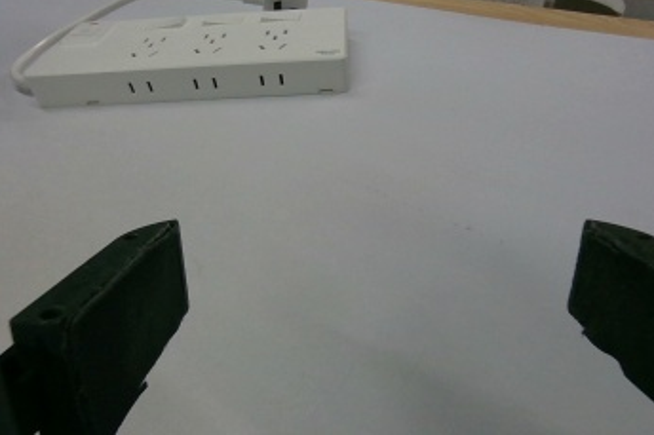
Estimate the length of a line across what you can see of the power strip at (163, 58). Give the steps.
Actual size ≈ 21.4 cm
Edge pixels: (28, 66), (347, 49)
Size in pixels = √((347 − 28)² + (66 − 49)²) = 319 px
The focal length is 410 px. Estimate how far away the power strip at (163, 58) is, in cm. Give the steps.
Depth = focal length × actual size / size in pixels = 410 × 21.4 / 319 = 27.5 cm
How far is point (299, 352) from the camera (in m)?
0.148
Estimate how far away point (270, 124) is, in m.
0.252
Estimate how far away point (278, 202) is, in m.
0.203
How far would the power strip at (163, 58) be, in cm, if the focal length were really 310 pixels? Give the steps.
Depth = focal length × actual size / size in pixels = 310 × 21.4 / 319 = 20.8 cm
